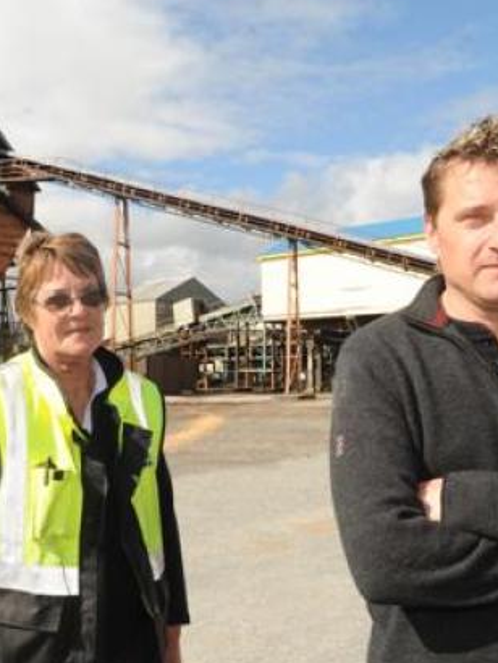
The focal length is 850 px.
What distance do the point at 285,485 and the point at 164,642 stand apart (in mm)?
8597

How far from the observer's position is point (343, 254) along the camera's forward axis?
107 ft

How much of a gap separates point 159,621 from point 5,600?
1.39 feet

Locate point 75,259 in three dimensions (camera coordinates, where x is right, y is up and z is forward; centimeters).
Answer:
(-48, 20, 231)

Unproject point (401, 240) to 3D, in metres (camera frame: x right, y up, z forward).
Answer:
(6.77, 4.05, 37.40)

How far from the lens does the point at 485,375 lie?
1.71 metres

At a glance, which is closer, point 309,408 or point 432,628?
point 432,628

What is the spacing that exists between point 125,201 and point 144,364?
9516 millimetres

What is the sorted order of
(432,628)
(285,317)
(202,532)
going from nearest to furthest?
(432,628) < (202,532) < (285,317)

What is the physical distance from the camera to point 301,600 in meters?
5.89

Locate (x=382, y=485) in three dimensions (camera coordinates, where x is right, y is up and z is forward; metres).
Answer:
(0.26, -0.30, 1.67)

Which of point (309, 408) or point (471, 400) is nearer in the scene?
point (471, 400)

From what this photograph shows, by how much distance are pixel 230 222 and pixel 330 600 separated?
2653 cm

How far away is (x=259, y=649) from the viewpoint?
4975 millimetres

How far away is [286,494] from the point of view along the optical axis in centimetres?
1013

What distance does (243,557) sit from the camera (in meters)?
7.09

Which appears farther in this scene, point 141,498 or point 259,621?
point 259,621

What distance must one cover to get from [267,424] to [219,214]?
1299cm

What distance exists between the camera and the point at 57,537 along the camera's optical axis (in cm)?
204

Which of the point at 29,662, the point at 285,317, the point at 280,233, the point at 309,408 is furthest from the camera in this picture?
the point at 285,317

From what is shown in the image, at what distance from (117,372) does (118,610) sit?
24.8 inches

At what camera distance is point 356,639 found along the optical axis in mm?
5097

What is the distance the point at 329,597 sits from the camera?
234 inches
